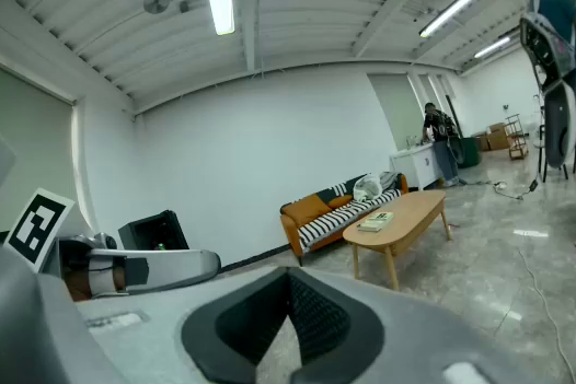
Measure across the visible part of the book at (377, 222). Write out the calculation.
True size ≈ 18.9 cm
Edge pixels: (361, 222), (389, 222)
Size in pixels = 389 - 361 = 28 px
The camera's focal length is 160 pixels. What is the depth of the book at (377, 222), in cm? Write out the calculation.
Depth = focal length * true size / size in pixels = 160 * 18.9 / 28 = 108.0 cm
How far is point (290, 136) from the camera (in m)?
2.344
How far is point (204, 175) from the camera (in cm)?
211.0
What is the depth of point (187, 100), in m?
2.070
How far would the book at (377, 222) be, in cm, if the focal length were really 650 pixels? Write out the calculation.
Depth = focal length * true size / size in pixels = 650 * 18.9 / 28 = 438.7 cm
